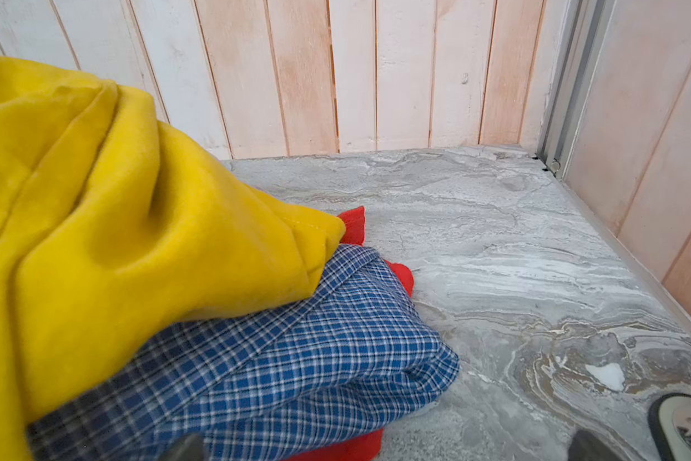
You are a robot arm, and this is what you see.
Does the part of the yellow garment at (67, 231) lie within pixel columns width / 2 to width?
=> No.
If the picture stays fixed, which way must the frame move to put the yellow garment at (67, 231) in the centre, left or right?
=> Left.
